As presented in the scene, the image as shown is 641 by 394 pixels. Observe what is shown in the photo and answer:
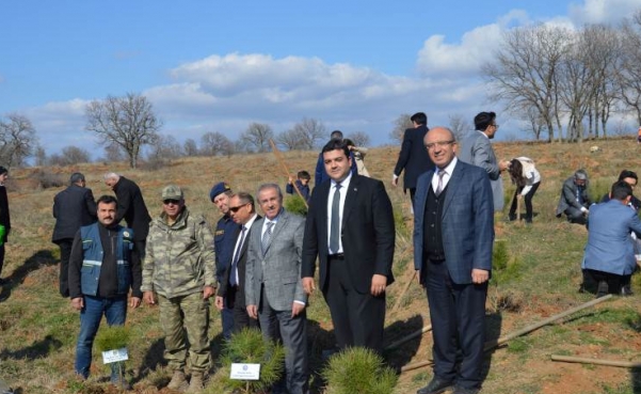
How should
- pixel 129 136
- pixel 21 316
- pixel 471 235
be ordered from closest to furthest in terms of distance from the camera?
pixel 471 235 → pixel 21 316 → pixel 129 136

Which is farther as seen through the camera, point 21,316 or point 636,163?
point 636,163

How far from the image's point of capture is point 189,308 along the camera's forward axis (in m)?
5.56

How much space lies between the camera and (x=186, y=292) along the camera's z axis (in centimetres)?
553

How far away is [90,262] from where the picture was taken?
580cm

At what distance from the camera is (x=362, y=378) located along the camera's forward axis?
3.48m

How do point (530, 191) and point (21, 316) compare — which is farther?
point (530, 191)

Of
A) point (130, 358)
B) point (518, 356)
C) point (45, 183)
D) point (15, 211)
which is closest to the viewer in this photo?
point (518, 356)

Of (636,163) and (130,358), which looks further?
(636,163)

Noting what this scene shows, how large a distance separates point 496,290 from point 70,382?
4.40 metres

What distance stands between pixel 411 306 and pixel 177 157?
52312mm

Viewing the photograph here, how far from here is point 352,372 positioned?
11.5 ft

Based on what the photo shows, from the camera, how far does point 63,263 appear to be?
8.90 m

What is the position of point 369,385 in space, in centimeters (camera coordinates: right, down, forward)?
(27, 104, 345)

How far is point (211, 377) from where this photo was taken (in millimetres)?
6067

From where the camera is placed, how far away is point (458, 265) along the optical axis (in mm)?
4321

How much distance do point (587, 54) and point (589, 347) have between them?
42949 millimetres

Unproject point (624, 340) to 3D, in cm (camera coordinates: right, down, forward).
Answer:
(270, 127, 555)

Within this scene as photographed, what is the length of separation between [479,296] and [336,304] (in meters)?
1.07

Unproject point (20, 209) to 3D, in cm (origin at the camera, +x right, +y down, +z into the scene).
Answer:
(-919, 39, 1907)

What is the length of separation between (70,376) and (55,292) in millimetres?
4388

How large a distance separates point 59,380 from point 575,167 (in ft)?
64.3

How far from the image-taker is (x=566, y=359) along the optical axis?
197 inches
